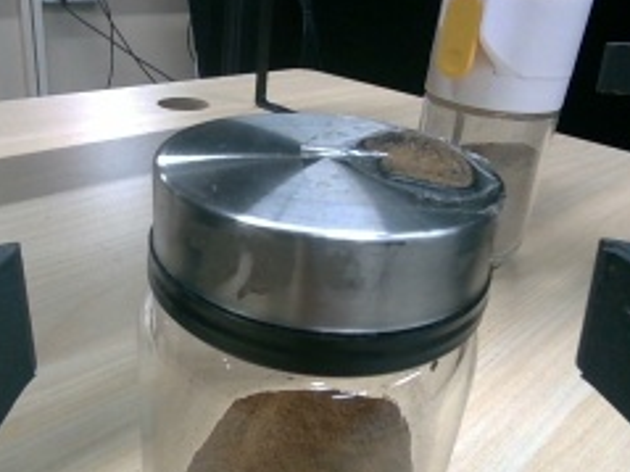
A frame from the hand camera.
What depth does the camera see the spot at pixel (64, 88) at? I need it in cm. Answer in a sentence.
Measured from the camera, the spot at pixel (64, 88) is 170.2 cm away.
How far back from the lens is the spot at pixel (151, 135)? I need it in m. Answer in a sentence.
From where the picture was taken, the spot at pixel (151, 135) is about 0.454 m away.
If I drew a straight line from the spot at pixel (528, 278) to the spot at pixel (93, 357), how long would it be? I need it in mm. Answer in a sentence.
Measured point to point, the spot at pixel (528, 278) and the spot at pixel (93, 357) are 223 mm apart.
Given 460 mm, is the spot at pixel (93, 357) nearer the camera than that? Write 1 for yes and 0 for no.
1
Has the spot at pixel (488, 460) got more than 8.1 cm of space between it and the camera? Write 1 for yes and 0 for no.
1
